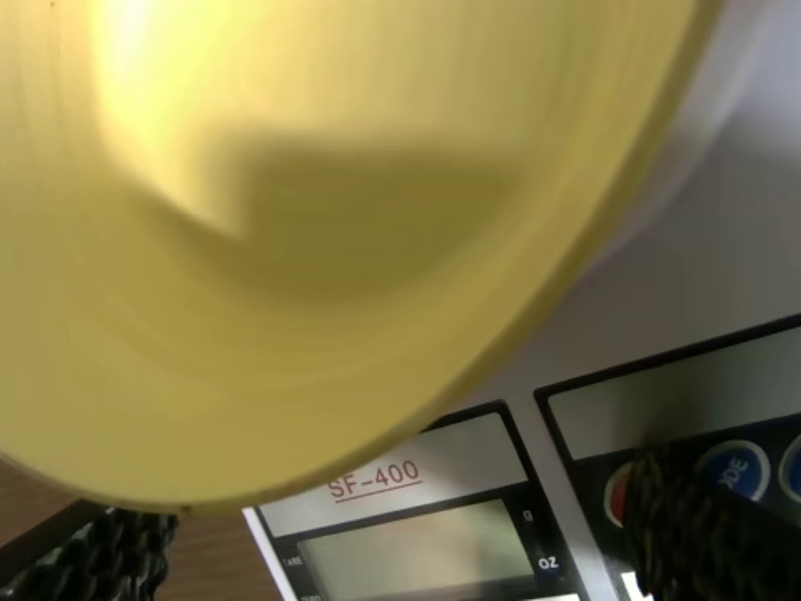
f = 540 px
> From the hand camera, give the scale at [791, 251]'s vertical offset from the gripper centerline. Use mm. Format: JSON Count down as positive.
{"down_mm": -43}
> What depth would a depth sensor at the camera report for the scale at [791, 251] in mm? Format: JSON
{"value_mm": 83}
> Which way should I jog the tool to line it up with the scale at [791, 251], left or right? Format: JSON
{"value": "right"}
